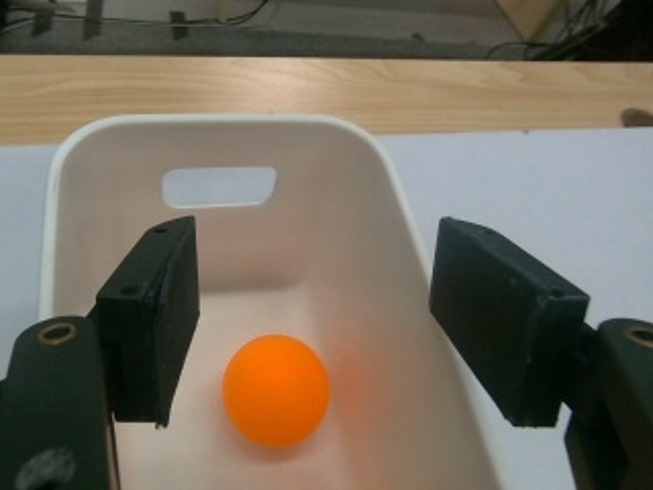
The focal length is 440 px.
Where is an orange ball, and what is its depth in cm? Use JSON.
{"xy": [278, 390], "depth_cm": 16.5}
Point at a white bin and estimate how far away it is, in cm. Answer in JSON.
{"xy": [70, 194], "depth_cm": 12.6}
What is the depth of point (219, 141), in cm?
14.3
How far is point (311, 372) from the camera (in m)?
0.171
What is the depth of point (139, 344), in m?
0.071
